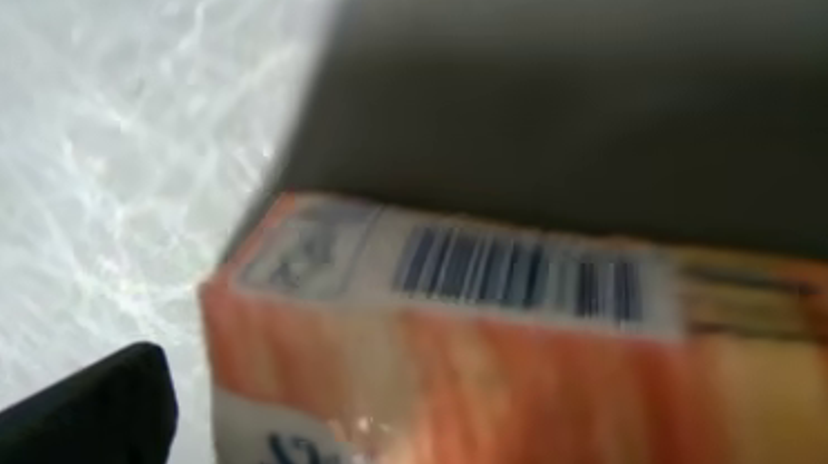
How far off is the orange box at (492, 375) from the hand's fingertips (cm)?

2.7 centimetres

